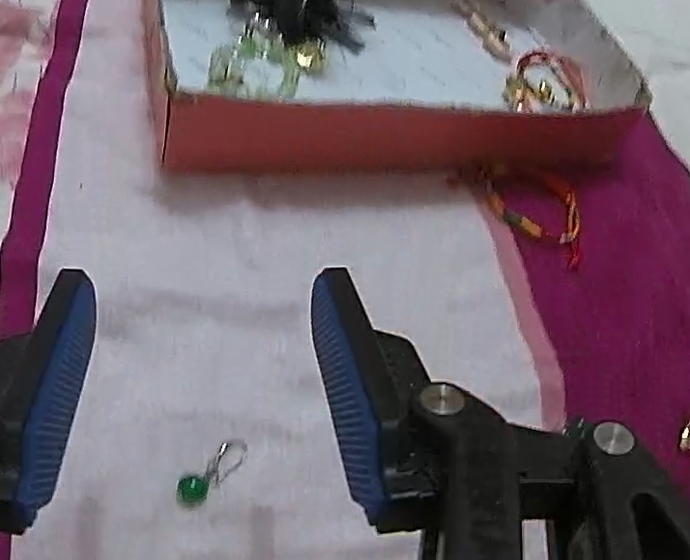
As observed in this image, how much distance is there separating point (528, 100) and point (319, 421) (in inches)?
9.23

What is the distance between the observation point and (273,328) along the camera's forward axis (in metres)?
0.22

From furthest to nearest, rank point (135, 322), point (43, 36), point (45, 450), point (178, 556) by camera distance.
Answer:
point (43, 36) → point (135, 322) → point (178, 556) → point (45, 450)

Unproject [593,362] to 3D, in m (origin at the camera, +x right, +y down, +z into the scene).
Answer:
(0.112, 0.041, 0.250)

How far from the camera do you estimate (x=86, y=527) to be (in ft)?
0.53

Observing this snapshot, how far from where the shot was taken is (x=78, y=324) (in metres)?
0.10

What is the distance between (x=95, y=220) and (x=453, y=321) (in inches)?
5.84

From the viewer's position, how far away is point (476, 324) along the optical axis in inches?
9.59

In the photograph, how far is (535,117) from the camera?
0.26 metres

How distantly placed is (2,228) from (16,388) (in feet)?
0.49

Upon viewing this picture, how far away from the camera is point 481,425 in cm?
8.3

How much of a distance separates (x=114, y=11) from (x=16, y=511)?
0.930 ft

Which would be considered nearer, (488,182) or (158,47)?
(158,47)

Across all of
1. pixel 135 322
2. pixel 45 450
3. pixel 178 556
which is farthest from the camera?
pixel 135 322

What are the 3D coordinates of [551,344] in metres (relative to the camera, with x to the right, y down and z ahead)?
(0.091, 0.031, 0.249)

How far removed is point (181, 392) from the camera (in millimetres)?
194

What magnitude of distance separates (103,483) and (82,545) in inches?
0.87

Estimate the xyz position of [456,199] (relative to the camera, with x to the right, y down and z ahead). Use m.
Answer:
(0.053, -0.036, 0.277)

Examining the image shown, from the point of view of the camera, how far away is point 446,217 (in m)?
0.27

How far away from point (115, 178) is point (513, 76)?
250 millimetres

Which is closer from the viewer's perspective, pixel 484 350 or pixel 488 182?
pixel 484 350

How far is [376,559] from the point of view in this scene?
187 mm

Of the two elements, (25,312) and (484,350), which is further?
(484,350)
